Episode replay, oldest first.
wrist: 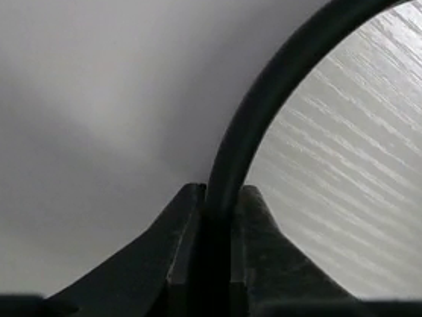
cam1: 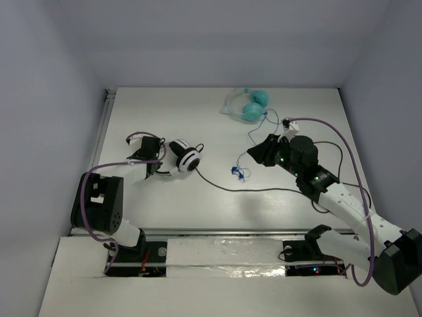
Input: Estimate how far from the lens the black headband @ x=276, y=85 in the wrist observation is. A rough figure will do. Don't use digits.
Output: One hundred fifteen millimetres
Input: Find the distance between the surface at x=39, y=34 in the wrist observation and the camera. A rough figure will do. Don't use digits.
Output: One hundred forty millimetres
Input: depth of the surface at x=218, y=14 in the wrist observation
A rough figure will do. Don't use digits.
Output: One hundred forty-one millimetres
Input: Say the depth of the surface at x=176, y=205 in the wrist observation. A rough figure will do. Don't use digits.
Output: One hundred twenty-six millimetres
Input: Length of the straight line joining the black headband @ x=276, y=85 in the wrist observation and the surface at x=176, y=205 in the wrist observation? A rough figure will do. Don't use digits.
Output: Thirty-three millimetres
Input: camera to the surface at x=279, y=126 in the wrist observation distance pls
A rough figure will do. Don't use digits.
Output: One hundred forty-eight millimetres
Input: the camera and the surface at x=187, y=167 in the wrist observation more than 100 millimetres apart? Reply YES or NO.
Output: YES
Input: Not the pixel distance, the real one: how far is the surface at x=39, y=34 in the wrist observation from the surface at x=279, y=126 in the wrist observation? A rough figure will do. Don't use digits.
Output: Sixty-two millimetres
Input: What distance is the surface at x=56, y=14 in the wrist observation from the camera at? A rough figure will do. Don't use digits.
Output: One hundred thirty-nine millimetres
